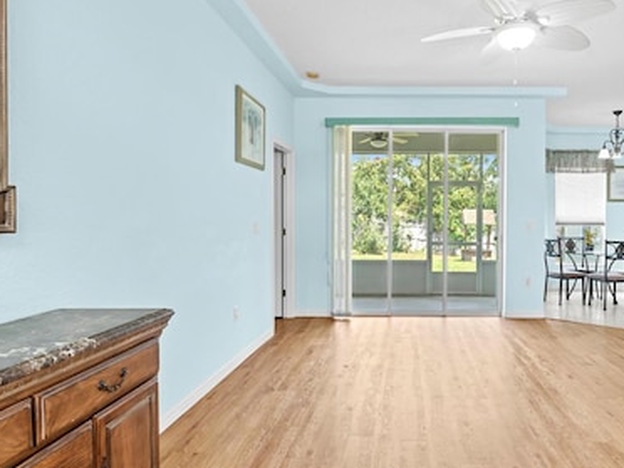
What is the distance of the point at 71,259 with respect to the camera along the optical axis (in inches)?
84.9

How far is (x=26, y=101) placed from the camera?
1939mm

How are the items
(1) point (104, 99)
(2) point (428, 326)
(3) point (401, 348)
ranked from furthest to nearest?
(2) point (428, 326) → (3) point (401, 348) → (1) point (104, 99)

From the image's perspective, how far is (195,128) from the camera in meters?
3.30

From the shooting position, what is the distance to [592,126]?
24.3 feet

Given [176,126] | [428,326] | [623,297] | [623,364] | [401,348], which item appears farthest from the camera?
[623,297]

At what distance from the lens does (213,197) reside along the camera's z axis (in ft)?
11.8

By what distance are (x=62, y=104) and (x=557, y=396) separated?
3.23 m

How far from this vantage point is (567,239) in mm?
7125

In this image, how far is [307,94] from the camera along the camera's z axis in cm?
585

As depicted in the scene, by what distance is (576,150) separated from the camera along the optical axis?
760 centimetres

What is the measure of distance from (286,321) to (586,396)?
3.54 meters

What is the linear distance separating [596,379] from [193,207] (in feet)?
10.3

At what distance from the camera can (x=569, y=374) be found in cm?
344

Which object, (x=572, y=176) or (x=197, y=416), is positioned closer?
(x=197, y=416)

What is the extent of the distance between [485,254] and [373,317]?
1.83 meters

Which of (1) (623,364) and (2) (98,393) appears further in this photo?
(1) (623,364)

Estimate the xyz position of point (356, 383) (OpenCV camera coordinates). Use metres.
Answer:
(0.35, 1.10, 3.52)

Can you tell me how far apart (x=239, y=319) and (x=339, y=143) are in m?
2.72

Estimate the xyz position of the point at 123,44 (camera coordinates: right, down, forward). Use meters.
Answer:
(-0.88, -0.92, 2.52)

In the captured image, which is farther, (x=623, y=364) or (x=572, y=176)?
(x=572, y=176)

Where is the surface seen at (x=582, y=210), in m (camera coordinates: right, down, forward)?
(4.70, -0.41, 7.66)

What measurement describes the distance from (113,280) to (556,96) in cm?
523
